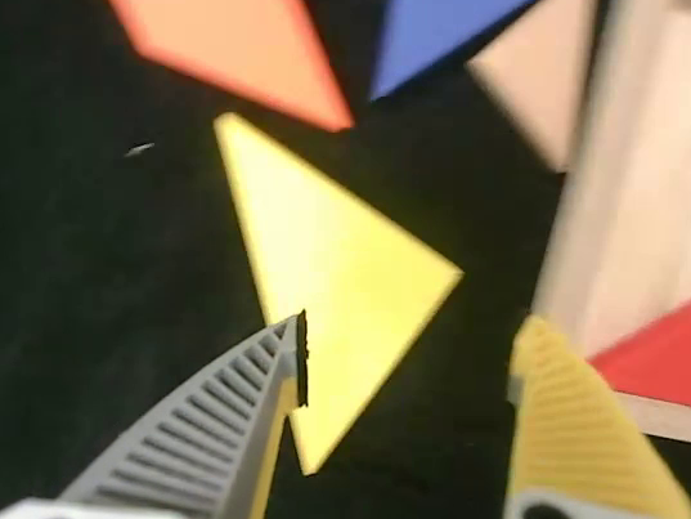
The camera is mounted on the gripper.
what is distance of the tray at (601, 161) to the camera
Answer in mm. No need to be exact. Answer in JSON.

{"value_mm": 143}

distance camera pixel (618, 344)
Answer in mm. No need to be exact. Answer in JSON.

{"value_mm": 159}

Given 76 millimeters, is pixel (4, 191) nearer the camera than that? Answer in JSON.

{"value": false}

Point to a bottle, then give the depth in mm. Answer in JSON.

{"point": null, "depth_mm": null}

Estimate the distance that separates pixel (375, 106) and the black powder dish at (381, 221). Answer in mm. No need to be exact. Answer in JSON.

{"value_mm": null}

